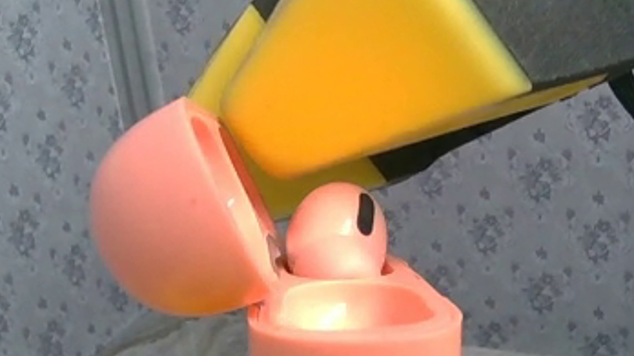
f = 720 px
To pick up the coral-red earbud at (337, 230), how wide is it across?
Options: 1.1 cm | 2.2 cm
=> 1.1 cm
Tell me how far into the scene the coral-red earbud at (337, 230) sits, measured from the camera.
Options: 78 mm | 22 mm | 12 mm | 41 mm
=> 78 mm
